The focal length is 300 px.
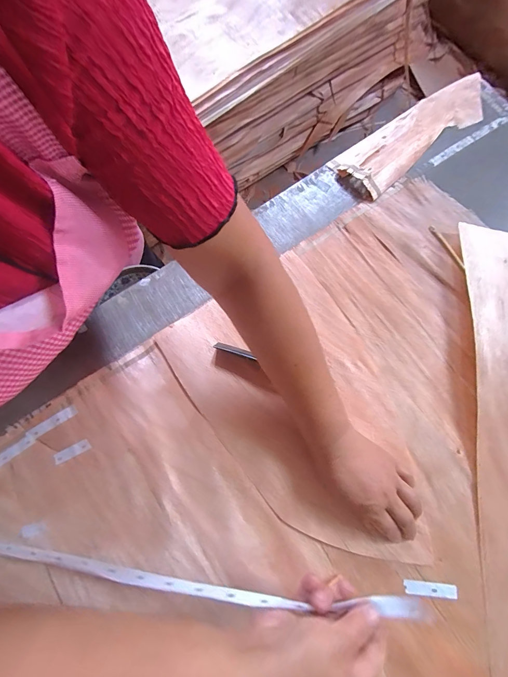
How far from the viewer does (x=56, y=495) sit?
0.363 meters

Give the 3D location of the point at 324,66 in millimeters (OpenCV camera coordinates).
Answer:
(272, -1052, 1174)

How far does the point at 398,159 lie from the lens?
1.523 feet

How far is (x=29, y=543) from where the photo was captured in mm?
347

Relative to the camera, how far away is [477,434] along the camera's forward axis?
36.4 cm

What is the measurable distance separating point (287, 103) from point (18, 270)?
4.453ft

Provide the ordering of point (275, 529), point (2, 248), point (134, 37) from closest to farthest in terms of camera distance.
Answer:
point (134, 37), point (2, 248), point (275, 529)

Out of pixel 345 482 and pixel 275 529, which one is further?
pixel 275 529

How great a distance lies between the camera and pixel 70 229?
20.9 cm

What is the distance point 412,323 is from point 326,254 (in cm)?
15.0

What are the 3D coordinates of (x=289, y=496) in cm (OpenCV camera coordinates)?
(4.1, 18.4, 35.4)

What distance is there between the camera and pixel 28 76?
0.134m

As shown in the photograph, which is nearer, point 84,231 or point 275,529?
point 84,231

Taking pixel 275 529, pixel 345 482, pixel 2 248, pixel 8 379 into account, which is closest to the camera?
pixel 2 248

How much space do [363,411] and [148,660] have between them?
298 millimetres

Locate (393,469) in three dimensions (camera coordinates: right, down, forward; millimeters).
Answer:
(151, 142, 330)

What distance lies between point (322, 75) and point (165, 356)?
1.366 meters

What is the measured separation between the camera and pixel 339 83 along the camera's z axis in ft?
4.070

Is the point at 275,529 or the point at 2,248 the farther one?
the point at 275,529

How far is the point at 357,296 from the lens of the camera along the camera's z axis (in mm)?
415

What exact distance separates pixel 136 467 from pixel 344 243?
16.00 inches

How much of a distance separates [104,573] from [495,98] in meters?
0.897

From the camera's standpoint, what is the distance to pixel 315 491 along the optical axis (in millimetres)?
354
